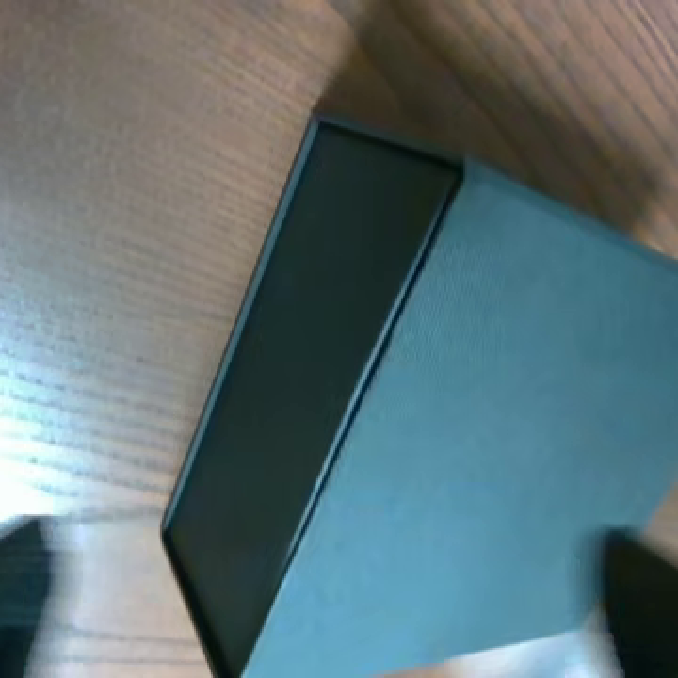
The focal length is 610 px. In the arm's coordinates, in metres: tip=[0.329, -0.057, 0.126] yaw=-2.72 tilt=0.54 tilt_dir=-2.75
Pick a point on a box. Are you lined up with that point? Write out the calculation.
Box: pixel (481, 368)
Spot straight below the gripper: (114, 280)
Error right in the picture ≈ 0.084 m
Error up in the picture ≈ -0.016 m
Picture right, in the arm's axes = (cos(yaw), sin(yaw)) = (cos(-2.72), sin(-2.72)) = (-0.912, -0.409)
Picture up, in the arm's axes = (-sin(yaw), cos(yaw)) = (0.409, -0.912)
Move = error right * picture right + error up * picture up = 0.084 * (-0.912, -0.409) + (-0.016) * (0.409, -0.912) = (-0.083, -0.020) m
Goal = tip + move = (0.329, -0.057) + (-0.083, -0.020) = (0.246, -0.077) m
Length of the move = sqrt((-0.083)^2 + (-0.020)^2) = 0.085 m
Lined up (within 0.02 m)? 0.085 >= 0.02, so no
